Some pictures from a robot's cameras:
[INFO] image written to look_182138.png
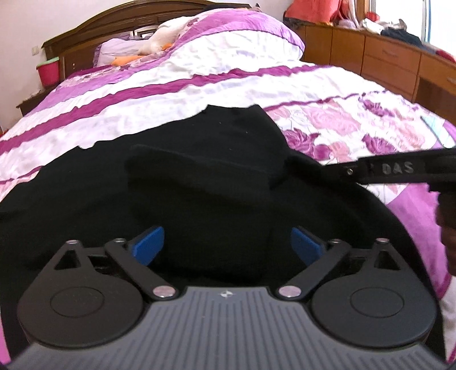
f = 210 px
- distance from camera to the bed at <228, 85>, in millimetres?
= 487
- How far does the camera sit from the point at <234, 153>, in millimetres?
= 273
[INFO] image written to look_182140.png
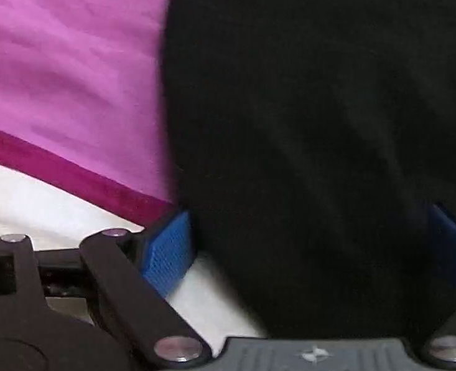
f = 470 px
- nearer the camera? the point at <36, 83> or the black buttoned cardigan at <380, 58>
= point at <36, 83>
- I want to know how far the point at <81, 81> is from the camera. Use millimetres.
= 161
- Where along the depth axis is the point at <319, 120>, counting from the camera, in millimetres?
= 171
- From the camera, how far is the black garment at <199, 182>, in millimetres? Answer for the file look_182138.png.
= 163
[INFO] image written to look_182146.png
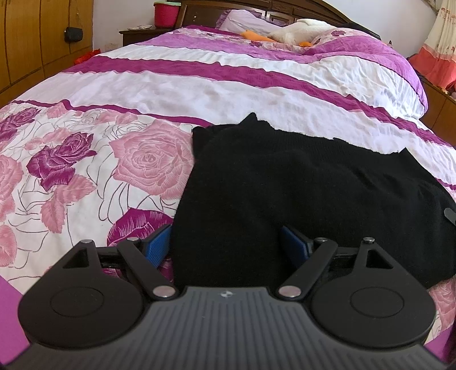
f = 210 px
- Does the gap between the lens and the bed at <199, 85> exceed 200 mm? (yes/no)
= Yes.
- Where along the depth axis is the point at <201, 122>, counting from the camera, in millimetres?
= 280
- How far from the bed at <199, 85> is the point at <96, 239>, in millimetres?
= 331
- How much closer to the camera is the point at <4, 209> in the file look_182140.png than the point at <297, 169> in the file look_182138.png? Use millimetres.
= 92
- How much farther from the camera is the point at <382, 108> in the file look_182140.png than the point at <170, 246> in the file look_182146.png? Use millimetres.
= 49
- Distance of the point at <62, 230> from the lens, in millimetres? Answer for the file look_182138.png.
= 173
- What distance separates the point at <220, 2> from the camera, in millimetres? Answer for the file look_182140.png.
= 185
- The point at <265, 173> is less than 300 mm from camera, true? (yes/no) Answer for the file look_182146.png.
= Yes.
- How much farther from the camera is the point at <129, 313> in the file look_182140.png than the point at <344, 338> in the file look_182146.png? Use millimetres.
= 41
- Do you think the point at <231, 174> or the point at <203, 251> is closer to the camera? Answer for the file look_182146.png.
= point at <203, 251>
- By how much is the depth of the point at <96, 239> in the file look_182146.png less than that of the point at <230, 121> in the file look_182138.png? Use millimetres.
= 207
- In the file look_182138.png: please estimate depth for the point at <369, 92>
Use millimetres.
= 533
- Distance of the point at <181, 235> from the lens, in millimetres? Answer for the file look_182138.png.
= 156
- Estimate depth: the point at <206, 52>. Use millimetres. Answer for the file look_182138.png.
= 745
